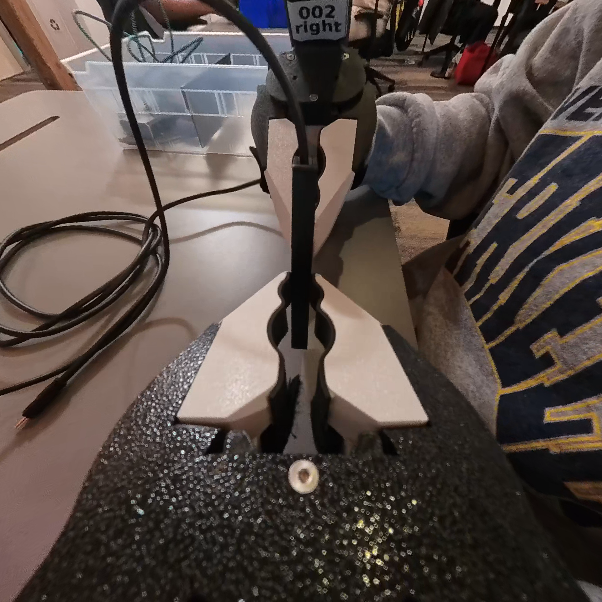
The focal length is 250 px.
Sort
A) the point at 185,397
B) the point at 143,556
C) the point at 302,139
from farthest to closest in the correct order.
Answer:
the point at 302,139 → the point at 185,397 → the point at 143,556

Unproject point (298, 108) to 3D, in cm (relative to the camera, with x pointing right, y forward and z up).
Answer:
(-0.1, 9.7, 7.4)

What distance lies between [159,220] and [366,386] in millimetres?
300

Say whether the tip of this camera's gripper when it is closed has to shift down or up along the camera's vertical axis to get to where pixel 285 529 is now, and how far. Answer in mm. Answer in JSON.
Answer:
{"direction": "down", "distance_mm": 54}

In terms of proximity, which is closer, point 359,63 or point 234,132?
point 359,63

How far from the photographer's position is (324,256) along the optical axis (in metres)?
0.250

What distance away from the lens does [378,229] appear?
275 millimetres

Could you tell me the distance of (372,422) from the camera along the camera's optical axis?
0.064 metres

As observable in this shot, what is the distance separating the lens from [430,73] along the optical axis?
10.409 feet

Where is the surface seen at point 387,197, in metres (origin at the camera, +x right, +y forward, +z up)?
(0.106, 0.310, 0.127)

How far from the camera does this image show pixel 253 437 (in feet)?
0.232

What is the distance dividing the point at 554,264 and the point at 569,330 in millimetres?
44

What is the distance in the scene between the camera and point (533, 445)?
15.4 cm

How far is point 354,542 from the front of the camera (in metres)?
0.042

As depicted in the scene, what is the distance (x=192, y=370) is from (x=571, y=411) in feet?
0.659

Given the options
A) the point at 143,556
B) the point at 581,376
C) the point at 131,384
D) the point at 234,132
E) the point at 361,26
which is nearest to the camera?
the point at 143,556

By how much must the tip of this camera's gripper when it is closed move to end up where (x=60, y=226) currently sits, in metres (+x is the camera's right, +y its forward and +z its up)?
(-0.270, 0.131, 0.068)

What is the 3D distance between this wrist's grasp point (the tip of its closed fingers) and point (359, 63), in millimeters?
165

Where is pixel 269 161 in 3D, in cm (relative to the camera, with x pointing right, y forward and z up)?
(-2.2, 17.5, 9.7)

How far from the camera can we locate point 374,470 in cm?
5.1

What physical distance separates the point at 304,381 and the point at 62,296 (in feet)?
0.739

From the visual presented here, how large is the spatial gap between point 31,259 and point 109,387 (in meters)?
0.185

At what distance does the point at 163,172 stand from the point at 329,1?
11.32 inches

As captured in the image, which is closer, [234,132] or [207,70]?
[207,70]

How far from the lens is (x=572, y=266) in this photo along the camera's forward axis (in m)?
0.152

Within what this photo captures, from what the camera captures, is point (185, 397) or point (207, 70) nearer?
point (185, 397)

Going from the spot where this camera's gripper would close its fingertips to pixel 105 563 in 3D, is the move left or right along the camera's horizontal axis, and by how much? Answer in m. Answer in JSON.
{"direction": "left", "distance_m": 0.031}
